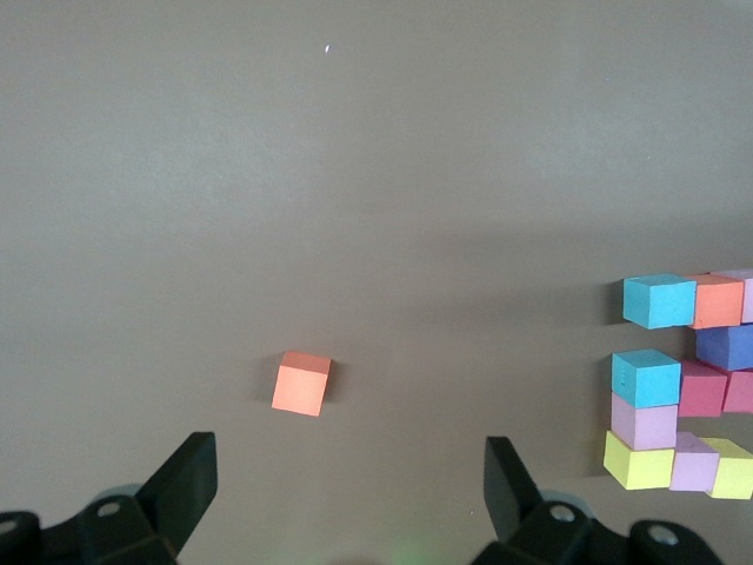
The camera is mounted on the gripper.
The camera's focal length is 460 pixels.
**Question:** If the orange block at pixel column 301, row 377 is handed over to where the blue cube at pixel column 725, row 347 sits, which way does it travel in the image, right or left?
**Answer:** right

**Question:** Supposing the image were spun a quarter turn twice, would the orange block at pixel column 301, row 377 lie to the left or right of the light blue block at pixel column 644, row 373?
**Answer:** right

